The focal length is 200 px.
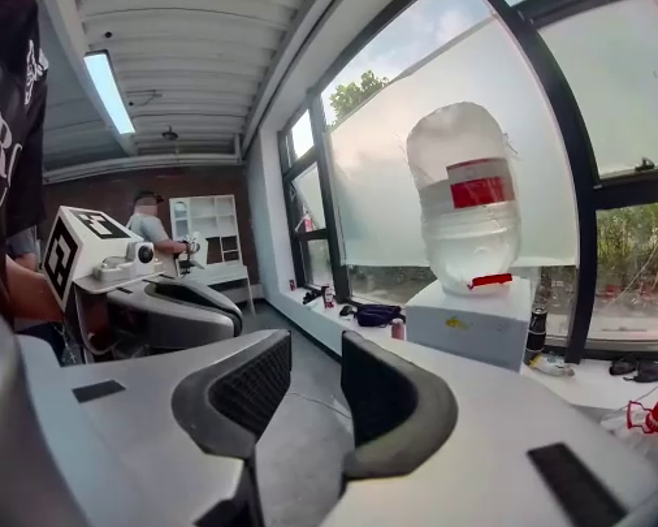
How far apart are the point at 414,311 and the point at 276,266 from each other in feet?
7.244

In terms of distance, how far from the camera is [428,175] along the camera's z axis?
17.50 inches

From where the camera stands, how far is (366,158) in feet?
4.506

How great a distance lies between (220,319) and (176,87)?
274.0cm

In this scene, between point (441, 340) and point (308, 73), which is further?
point (308, 73)

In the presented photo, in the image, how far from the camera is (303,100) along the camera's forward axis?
5.860 ft

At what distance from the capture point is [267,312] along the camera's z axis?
9.122ft

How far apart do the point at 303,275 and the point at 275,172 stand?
1.461 metres

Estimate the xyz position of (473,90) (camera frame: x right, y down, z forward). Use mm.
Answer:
(763, -845, 651)

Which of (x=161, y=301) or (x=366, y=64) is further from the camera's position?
(x=366, y=64)

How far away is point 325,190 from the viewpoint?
1.762 m

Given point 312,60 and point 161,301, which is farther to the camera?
point 312,60

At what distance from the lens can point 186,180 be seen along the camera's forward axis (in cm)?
253.3

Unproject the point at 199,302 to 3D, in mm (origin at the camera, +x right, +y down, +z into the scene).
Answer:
(-115, 38, 157)

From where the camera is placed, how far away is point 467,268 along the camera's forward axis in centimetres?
43.5

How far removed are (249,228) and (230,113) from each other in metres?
1.810

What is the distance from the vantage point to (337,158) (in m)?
1.627

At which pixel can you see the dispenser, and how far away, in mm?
[471,319], 396 mm
